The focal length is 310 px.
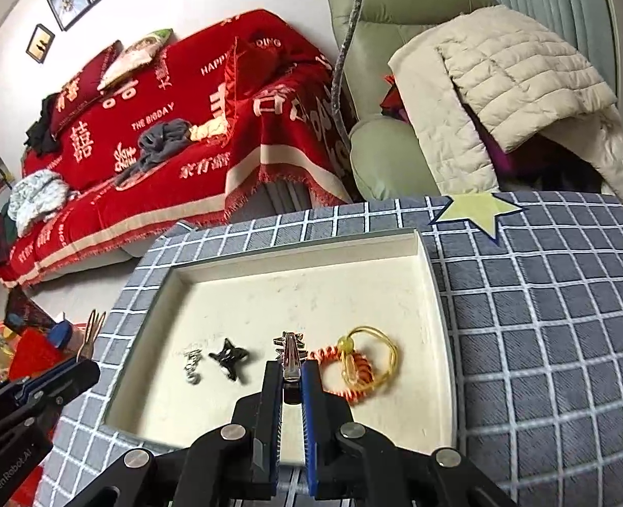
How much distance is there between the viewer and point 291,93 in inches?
33.18

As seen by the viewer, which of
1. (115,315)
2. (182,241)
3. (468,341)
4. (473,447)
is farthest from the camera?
(182,241)

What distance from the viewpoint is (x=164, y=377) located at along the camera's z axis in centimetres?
27.4

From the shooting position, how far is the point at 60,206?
1.538 metres

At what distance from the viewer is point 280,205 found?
1.048m

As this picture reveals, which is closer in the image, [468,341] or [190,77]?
[468,341]

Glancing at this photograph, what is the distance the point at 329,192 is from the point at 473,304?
0.675 meters

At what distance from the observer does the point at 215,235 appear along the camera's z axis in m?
0.443

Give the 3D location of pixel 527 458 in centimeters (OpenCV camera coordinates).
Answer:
(15.5, 13.3, 14.2)

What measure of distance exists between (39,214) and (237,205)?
1659 mm

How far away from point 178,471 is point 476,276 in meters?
0.291

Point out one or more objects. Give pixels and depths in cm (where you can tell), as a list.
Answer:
- grey-blue checked cloth (577,352)
- orange coil hair tie (365,363)
- black clip (230,357): 25.5 cm
- slim silver hair clip (291,352): 13.2 cm
- tray (297,250): 32.7 cm

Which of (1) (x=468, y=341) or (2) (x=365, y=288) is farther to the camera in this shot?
(2) (x=365, y=288)

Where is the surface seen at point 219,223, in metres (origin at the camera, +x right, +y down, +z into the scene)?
(-0.313, -0.106, 1.042)

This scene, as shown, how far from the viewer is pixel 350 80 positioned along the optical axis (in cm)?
99.5

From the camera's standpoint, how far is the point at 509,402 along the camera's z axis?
178 millimetres

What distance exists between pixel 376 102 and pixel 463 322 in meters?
0.860

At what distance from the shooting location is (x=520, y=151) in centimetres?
46.7
